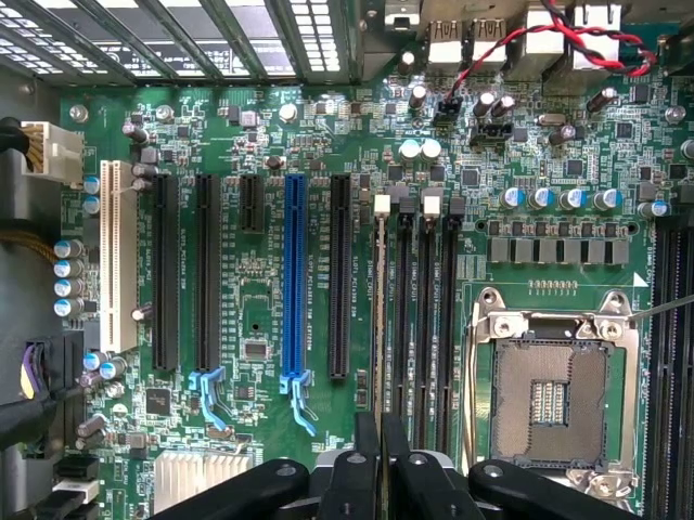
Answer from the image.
The photo places the ram at (377, 314) at a depth of 7.5 in.
The distance from the camera to pixel (656, 90) comes out to 7.4 in.
The white end clip at (383, 203) has a depth from the camera of 7.0 in.
Looking through the camera, pixel (357, 386) is about 7.9 in away.
Out of the uncovered processor socket at (554, 400) and pixel (345, 33), the one further from the camera is the uncovered processor socket at (554, 400).
From the viewpoint of this photo, pixel (431, 241) is 7.6 in away.
The depth of pixel (563, 80) is 7.0 in.
A string stretched from pixel (656, 90) to pixel (629, 423) would measure 5.9 in.
